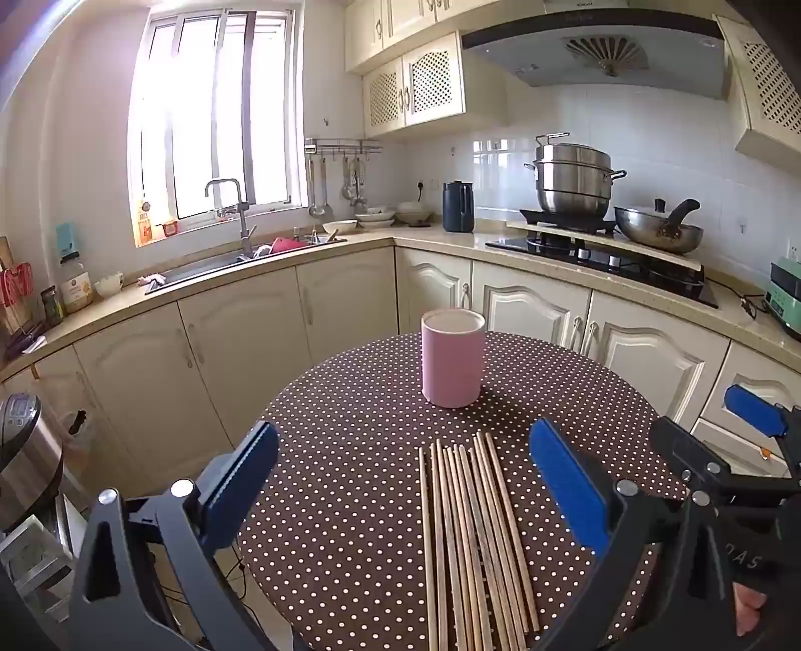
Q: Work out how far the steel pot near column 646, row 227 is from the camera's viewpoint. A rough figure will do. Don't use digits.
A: twenty-five inches
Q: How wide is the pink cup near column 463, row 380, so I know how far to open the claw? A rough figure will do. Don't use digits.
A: three inches
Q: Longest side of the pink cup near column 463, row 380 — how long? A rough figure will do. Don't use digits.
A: five inches
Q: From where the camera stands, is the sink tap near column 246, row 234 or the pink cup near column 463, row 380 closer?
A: the pink cup
